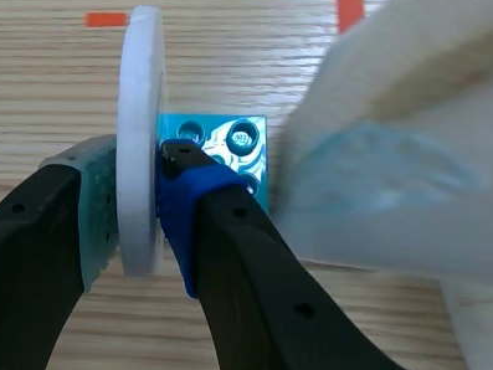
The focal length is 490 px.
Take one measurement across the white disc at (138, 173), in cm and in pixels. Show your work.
Real size ≈ 6.1 cm
Edges: (137, 275), (141, 7)
Apparent size = √((141 - 137)² + (275 - 7)²) = 268 px
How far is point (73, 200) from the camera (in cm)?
9.8
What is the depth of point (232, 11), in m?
0.19
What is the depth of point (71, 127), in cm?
18.2
